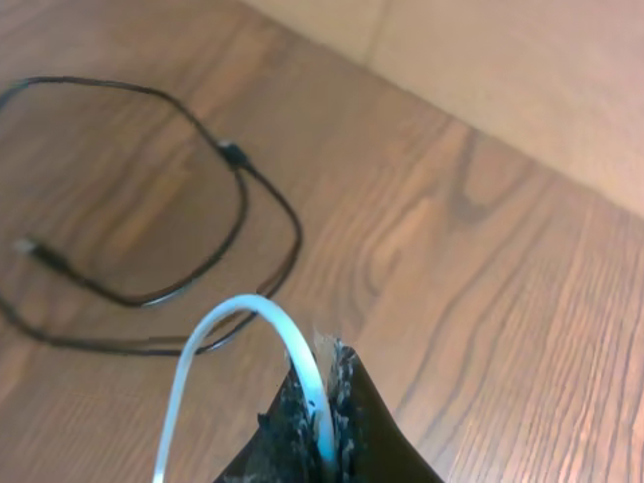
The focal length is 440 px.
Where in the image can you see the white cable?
(255,303)

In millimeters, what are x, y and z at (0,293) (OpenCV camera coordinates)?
(-228, 37, 303)

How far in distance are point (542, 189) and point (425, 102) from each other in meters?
0.131

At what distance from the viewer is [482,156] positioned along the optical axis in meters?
0.392

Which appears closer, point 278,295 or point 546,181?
point 278,295

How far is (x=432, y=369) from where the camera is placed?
0.319 meters

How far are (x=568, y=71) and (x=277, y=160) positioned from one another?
232mm

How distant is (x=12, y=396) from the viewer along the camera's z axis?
0.922 ft

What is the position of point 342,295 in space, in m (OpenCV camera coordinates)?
(0.016, 0.041, 0.331)

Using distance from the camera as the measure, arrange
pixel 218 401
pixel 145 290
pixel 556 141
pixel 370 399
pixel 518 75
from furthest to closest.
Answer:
pixel 556 141 → pixel 518 75 → pixel 145 290 → pixel 218 401 → pixel 370 399

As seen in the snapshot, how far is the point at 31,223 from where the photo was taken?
32.4 cm

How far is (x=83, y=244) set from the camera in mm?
322

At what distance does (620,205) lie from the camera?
1.277ft

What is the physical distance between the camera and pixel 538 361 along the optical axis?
0.330 m

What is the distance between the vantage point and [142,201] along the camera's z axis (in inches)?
13.40

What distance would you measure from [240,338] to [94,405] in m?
0.104

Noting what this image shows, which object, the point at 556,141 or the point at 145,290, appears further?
the point at 556,141

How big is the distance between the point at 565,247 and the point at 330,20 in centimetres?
28.7
